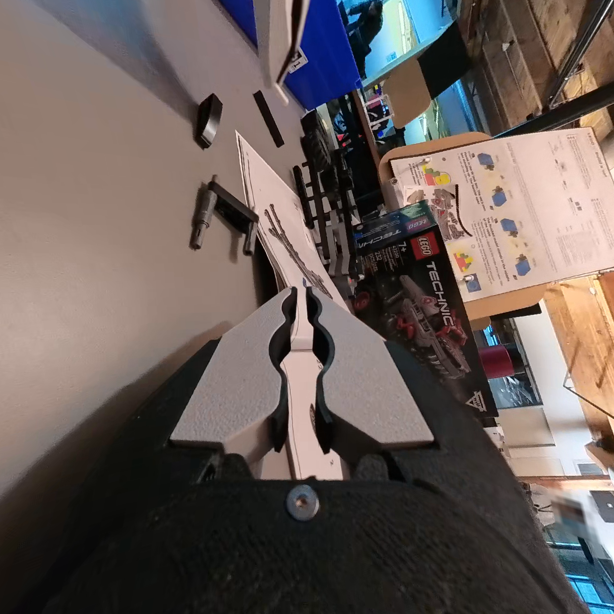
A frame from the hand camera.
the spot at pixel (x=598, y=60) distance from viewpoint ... 3370 mm
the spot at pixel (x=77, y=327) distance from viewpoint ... 90 mm
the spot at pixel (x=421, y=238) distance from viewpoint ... 368 mm
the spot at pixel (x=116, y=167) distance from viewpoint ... 121 mm
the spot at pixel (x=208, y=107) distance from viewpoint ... 186 mm
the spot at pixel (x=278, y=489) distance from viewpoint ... 51 mm
